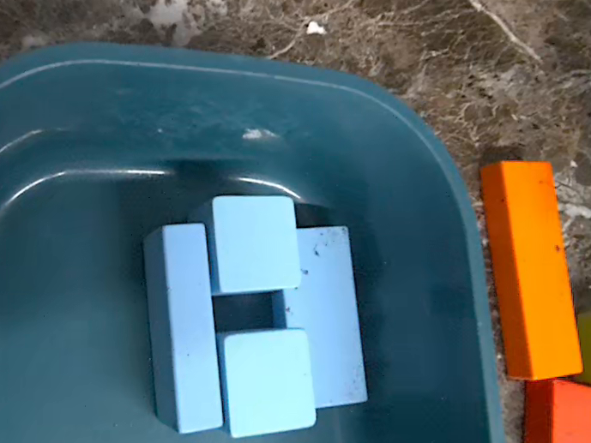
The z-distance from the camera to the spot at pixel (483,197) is 282 millimetres.
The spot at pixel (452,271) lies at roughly 192 millimetres from the camera.
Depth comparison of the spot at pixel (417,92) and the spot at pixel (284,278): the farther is the spot at pixel (417,92).
